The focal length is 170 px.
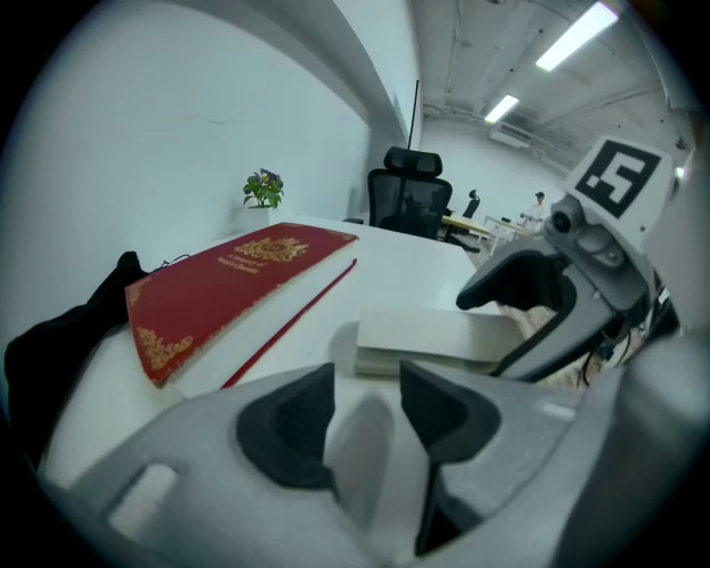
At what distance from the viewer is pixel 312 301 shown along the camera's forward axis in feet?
0.599

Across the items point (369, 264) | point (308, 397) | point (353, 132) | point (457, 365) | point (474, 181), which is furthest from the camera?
point (474, 181)

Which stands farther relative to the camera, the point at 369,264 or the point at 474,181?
the point at 474,181

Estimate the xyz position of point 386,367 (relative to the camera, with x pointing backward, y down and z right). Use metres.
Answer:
(-0.114, 0.061, 0.019)

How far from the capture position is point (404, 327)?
12.4 cm

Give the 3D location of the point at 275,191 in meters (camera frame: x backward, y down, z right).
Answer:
(-0.349, -0.222, -0.203)

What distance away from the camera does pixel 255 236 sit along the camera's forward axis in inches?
8.96

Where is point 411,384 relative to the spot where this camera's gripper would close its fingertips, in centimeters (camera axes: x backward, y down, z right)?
(2.8, 0.2, 2.0)

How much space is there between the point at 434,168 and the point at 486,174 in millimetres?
3618

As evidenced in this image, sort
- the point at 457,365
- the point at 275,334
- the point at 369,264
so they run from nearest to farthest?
the point at 457,365
the point at 275,334
the point at 369,264

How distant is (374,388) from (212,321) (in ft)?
0.389

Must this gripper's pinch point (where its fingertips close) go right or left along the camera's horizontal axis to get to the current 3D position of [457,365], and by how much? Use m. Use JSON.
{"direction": "right", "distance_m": 0.068}

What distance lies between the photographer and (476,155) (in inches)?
107.26

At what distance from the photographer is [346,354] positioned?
0.440 feet

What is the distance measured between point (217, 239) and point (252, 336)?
374 millimetres

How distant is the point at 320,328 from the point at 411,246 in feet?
1.046

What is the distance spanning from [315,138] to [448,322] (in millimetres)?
753

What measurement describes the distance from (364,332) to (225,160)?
18.78 inches

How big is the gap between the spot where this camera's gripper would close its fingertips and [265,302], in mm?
88

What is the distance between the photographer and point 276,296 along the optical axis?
127 mm

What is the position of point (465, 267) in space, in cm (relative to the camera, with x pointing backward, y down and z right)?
(-32.5, -3.3, 22.6)

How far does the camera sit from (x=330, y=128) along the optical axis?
22.18 inches

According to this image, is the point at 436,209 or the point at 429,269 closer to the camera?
the point at 429,269

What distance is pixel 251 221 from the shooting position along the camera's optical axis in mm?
353

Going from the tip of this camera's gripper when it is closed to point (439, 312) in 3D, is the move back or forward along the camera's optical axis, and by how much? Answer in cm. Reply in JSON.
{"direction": "forward", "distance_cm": 2.7}

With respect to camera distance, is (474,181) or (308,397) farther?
(474,181)

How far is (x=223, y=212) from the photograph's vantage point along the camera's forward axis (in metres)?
0.324
